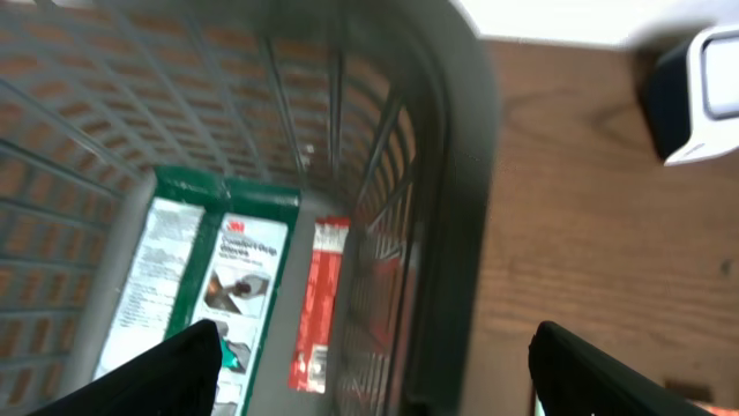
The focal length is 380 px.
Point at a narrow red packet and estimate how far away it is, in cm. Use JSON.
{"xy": [306, 380], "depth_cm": 33.3}
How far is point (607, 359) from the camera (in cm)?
7.2
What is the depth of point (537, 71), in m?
0.460
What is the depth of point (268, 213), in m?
0.363
